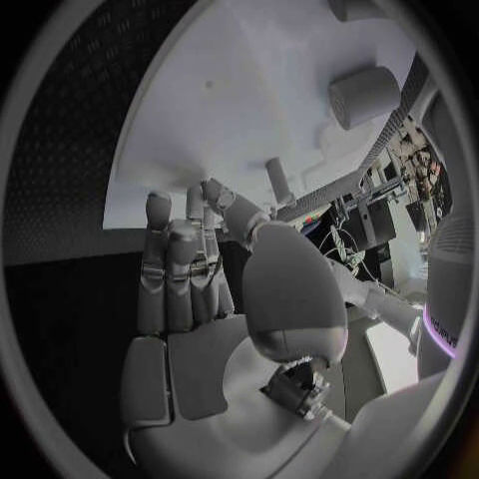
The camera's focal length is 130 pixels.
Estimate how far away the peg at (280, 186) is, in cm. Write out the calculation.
True size ≈ 4.1 cm
Edge pixels: (270, 160), (287, 204)
Size in the image = √((287 - 270)² + (204 - 160)²) = 47 px
Distance = focal length × true size / size in the image = 130 × 4.1 / 47 = 11.3 cm
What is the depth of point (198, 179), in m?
0.12
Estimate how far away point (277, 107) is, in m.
0.08
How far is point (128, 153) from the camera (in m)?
0.06
